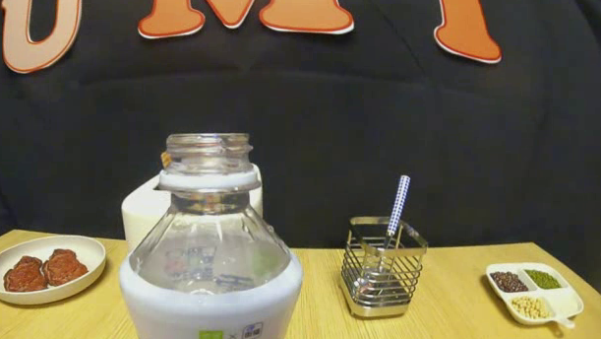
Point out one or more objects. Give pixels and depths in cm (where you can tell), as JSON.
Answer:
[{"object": "cup", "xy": [143, 213], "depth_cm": 22.0}, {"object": "striped straw", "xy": [397, 209]}, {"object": "wire holder", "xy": [382, 270]}, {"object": "pale plate", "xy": [44, 270], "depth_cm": 29.6}, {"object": "bottle", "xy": [211, 309], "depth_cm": 7.0}, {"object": "small divided dish", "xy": [533, 294]}]

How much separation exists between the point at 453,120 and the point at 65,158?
0.658 meters

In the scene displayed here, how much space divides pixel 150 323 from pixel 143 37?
0.493 metres

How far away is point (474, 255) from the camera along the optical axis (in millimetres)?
465

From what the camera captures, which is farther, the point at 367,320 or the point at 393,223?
the point at 393,223

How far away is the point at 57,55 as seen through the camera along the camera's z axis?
42.6 cm

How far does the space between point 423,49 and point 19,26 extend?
0.752m

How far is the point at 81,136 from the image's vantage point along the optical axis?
0.457 meters

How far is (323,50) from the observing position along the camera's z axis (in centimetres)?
43.4

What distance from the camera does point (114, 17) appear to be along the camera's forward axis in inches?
16.34

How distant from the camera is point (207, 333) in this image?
7.0 centimetres

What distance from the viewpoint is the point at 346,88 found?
17.54 inches

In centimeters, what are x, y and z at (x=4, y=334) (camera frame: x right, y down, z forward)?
(-28.9, 18.6, 17.8)

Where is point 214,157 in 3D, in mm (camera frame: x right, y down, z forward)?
(-24, -4, 90)

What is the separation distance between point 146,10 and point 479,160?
1.932 feet

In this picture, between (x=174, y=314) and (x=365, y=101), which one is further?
(x=365, y=101)

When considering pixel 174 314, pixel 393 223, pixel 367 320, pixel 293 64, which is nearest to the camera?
pixel 174 314

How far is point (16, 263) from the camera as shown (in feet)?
1.021
